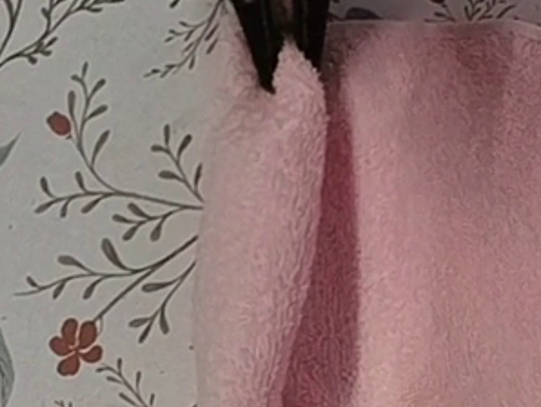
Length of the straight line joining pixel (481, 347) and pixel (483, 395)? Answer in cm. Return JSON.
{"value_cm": 1.4}
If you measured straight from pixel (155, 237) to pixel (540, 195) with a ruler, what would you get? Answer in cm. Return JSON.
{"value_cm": 12.5}
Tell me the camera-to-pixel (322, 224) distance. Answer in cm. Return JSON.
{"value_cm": 18.3}
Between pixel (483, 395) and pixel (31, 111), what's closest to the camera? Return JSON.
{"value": "pixel (483, 395)"}
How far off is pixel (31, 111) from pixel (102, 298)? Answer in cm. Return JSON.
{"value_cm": 7.4}
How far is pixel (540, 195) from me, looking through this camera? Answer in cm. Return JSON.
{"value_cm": 18.5}
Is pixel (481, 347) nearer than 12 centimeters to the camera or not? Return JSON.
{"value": false}
